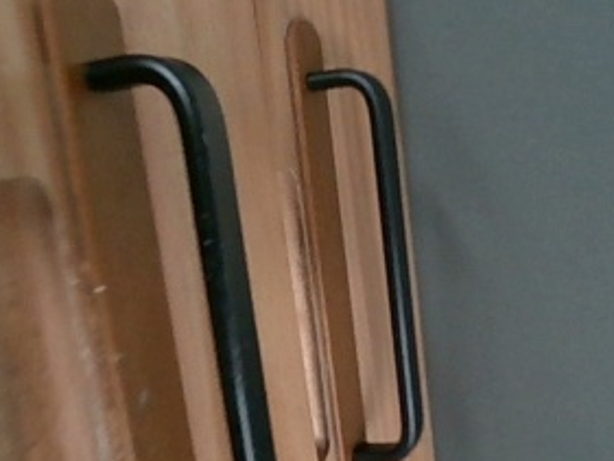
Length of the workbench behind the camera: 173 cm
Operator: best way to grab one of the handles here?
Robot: Close the gripper around the middle of the long straight bar, using the gap behind it, and pull steadily.
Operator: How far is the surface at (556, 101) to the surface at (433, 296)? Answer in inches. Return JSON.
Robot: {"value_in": 5.0}
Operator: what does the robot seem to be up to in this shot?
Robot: Possibly lining up to pull one of the handles, though no gripper or contact is visible so it's not certain.
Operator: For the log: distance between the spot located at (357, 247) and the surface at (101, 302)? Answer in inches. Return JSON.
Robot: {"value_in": 7.5}
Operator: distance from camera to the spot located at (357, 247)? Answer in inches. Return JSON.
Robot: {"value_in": 14.9}
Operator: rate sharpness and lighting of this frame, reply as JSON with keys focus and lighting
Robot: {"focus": "soft", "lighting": "dim on the right, brighter on the wood"}
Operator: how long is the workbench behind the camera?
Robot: The workbench behind the camera is 173 cm long.
